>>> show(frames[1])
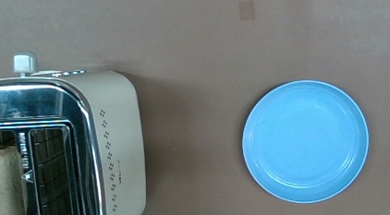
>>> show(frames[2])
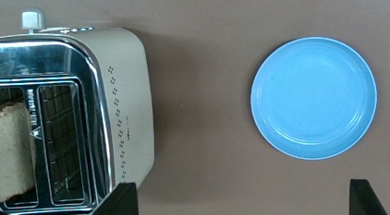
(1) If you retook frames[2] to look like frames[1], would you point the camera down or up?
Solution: Up.
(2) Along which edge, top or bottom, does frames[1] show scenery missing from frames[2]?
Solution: Top.
